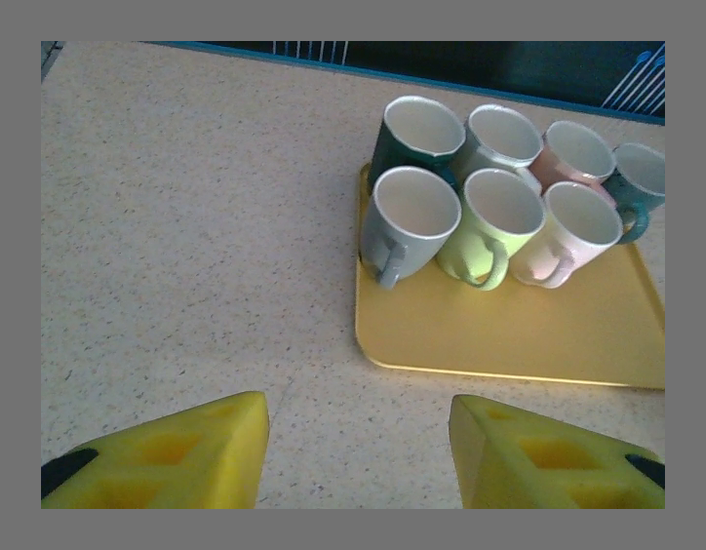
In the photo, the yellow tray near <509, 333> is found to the right of the gripper.
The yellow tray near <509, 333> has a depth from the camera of sixteen inches.
